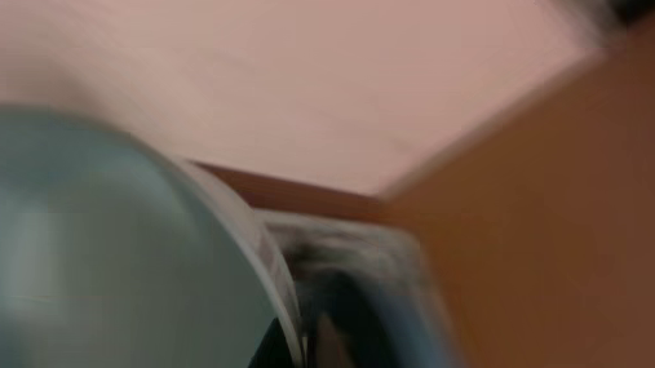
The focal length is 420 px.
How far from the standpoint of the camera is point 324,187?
0.641 metres

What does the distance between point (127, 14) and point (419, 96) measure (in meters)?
0.336

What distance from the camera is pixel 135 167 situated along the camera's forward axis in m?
0.113

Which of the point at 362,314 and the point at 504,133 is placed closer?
the point at 362,314

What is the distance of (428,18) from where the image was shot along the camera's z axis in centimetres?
41.1

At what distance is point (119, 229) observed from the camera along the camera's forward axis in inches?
4.51

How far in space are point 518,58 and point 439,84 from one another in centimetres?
9.4

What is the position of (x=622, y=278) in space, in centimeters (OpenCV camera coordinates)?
(30.2, 9.8, 45.3)

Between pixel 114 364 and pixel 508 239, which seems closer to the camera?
pixel 114 364

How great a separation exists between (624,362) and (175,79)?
1.714 ft

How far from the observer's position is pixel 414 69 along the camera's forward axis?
469 millimetres

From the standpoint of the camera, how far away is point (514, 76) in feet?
1.754

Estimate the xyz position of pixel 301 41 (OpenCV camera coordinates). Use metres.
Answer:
(-0.024, -0.129, 0.383)

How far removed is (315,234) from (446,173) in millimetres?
265

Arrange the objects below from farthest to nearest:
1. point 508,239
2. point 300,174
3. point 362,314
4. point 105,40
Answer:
point 300,174
point 508,239
point 105,40
point 362,314

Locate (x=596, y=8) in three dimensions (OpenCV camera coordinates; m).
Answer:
(0.295, -0.194, 0.492)

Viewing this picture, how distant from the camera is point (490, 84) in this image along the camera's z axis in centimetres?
53.5

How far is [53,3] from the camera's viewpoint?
0.277 meters

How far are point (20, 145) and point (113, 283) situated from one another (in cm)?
4.7

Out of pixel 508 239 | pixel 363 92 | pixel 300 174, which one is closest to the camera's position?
pixel 363 92

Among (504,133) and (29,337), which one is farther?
(504,133)

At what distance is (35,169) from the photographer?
113mm
